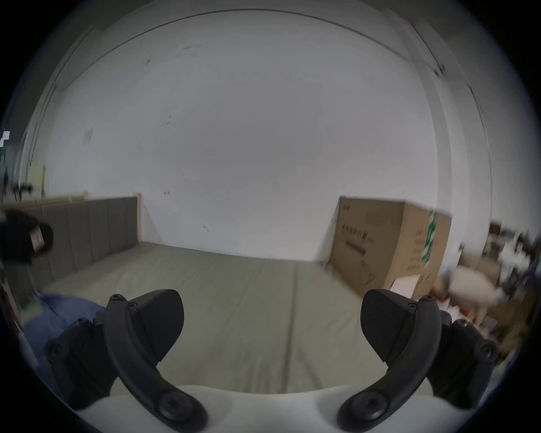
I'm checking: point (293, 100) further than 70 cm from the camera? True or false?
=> True
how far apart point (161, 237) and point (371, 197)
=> Around 166.7 cm
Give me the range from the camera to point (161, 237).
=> Around 104.1 cm
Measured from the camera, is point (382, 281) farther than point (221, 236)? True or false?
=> False
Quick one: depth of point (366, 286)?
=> Around 66.0 cm
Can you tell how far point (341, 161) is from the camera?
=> Around 105.2 cm
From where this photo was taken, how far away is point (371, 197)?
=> Around 110.4 cm
